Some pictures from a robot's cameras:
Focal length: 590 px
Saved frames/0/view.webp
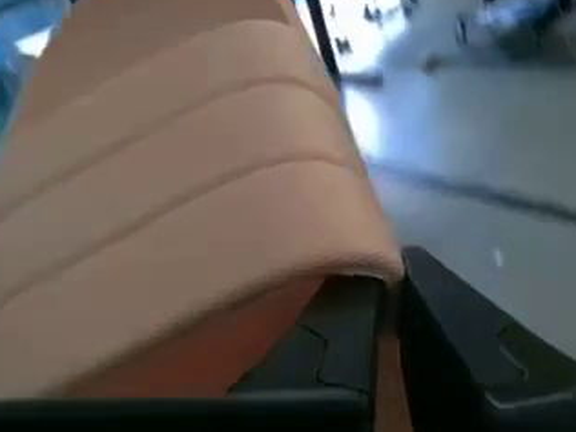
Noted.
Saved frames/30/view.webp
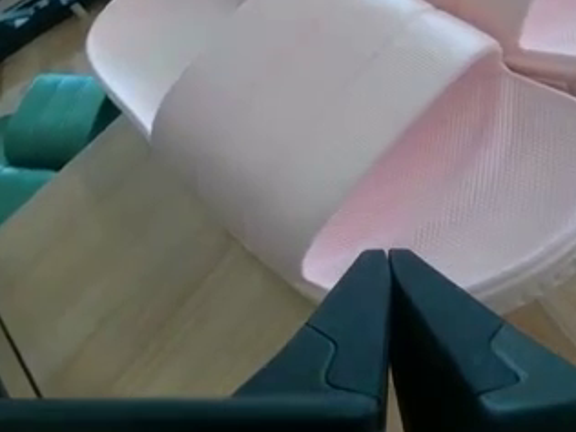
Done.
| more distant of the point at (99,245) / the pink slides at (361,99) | The point at (99,245) |
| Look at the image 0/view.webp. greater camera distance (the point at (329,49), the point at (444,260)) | The point at (329,49) |
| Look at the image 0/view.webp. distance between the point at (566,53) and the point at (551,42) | 0.7 feet |
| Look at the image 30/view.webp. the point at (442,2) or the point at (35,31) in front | The point at (442,2) |
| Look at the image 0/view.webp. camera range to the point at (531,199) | 7.4 feet |
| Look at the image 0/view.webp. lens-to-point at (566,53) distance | 10.3 feet |
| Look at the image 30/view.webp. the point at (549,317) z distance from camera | 1.0 feet |
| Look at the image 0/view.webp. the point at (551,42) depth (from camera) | 10.9 feet |
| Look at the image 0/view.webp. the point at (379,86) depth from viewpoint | 11.5 feet |
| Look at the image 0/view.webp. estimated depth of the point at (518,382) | 0.2 feet |
